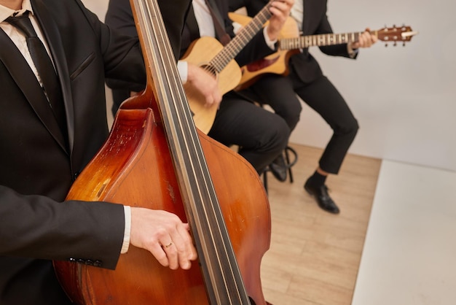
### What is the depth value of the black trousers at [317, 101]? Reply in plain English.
The depth is 9.8 ft.

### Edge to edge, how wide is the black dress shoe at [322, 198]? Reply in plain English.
Roughly 0.3 ft.

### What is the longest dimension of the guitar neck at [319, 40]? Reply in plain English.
Roughly 1.4 ft at its longest.

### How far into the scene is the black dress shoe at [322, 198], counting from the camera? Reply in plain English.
About 10.2 ft.

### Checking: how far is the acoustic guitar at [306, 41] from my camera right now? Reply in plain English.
Depth: 9.3 ft.

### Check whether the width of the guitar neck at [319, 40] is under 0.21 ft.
Yes

